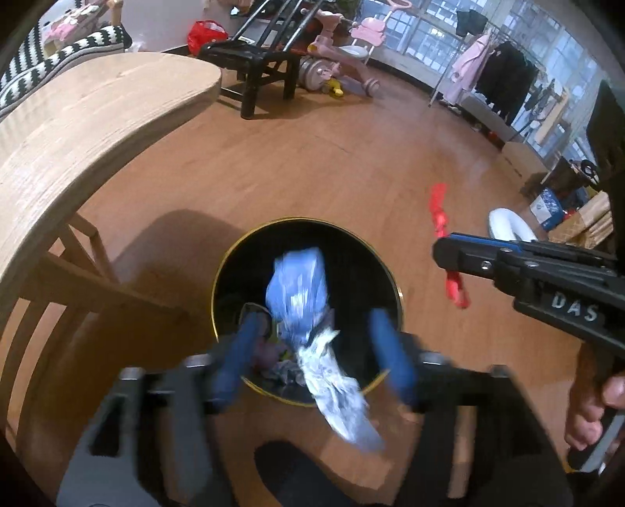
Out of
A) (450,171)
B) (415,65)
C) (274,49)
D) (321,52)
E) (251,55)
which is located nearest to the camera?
(251,55)

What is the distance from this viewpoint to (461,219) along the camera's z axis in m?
0.923

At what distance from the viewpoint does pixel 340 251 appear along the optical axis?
37.0 cm

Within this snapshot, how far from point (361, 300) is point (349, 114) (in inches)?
44.10

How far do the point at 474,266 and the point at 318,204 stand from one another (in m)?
0.628

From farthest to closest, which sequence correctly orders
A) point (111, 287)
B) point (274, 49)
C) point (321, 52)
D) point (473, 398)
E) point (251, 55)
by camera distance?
point (321, 52), point (274, 49), point (251, 55), point (111, 287), point (473, 398)

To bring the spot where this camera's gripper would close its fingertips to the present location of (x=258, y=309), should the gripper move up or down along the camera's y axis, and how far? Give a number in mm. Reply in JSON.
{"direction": "down", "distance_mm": 71}

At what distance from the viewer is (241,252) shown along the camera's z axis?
299 mm

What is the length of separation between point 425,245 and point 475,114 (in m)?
2.637

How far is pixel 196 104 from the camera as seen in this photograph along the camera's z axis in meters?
0.130

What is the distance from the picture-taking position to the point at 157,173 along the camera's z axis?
2.034ft

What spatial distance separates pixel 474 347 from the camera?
0.605 m

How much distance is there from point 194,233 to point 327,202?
15.78 inches

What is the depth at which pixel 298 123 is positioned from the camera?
94.4 centimetres

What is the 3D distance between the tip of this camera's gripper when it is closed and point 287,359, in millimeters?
340

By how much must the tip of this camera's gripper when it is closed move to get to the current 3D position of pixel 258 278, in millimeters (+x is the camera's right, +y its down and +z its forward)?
(-95, 11, 274)

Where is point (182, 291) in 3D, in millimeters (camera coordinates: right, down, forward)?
(-296, 89, 477)

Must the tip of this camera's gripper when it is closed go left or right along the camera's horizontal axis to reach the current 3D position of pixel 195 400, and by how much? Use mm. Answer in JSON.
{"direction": "left", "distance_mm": 36}

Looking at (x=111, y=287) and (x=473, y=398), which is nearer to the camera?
(x=473, y=398)

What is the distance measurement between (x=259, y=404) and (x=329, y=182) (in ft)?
2.221

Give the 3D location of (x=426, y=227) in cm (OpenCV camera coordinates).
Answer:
(41.2, -9.2, 80.8)

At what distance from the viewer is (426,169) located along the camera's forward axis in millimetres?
1046

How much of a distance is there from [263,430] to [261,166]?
29.07 inches

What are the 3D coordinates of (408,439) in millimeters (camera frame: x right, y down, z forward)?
(233, 464, 424)

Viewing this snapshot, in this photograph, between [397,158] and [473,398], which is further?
[397,158]

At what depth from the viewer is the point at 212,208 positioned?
1.992 ft

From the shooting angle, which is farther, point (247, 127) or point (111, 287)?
point (247, 127)
